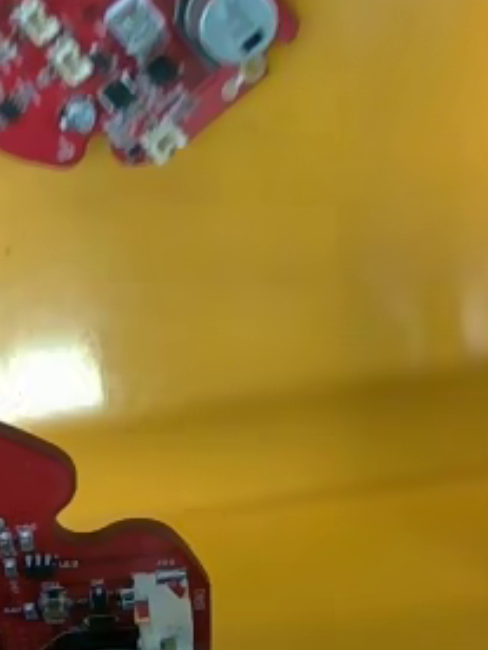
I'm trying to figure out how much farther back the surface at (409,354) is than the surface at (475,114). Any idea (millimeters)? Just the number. 37
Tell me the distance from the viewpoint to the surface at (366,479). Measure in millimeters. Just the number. 292
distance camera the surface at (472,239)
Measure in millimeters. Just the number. 251
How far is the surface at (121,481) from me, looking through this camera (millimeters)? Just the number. 278
